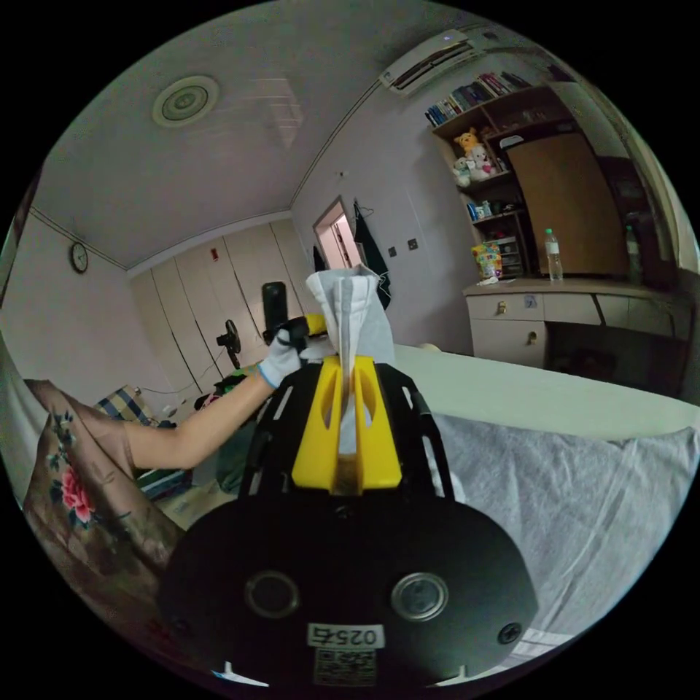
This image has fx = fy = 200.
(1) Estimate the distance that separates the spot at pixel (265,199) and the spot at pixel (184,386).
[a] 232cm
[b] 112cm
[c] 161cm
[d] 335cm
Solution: [d]
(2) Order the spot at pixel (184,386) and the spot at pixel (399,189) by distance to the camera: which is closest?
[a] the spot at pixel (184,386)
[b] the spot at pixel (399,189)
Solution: [b]
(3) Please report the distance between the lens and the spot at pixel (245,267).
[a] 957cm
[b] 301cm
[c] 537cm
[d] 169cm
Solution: [b]
